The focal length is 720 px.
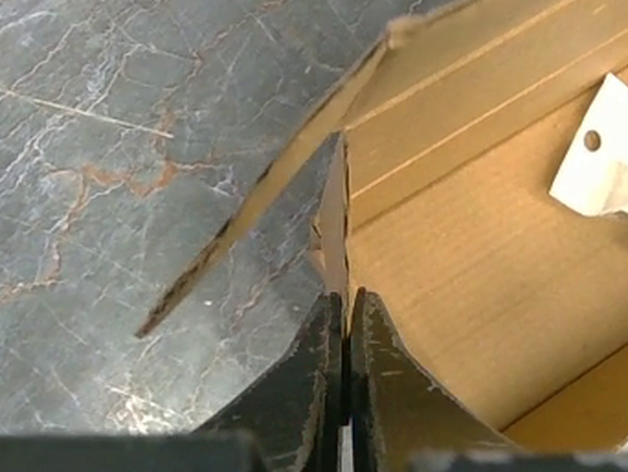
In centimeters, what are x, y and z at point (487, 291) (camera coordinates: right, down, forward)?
(6.0, 1.9, 24.5)

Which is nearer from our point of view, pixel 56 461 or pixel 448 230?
pixel 56 461

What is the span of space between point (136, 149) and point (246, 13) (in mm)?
60

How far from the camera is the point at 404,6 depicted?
254 millimetres

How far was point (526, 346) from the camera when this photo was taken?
0.804ft

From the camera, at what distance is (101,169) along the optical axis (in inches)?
9.55

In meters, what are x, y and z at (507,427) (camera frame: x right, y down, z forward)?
(0.067, 0.066, 0.245)

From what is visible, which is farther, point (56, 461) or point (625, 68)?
point (625, 68)

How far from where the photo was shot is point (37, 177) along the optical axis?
241 millimetres

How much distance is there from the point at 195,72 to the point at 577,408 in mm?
170

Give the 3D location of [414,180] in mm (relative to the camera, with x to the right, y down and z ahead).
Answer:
(31, -17, 220)

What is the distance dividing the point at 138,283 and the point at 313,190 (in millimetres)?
66

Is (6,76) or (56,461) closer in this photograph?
(56,461)

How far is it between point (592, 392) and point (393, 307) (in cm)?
7.2

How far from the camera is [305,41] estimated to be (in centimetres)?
25.0

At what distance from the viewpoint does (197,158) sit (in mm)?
245

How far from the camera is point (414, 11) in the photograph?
254 mm

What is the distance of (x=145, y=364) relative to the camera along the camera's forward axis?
24.0cm

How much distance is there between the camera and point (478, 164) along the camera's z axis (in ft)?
0.81

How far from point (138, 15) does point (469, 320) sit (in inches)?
6.03

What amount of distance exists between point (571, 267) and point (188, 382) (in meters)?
0.14
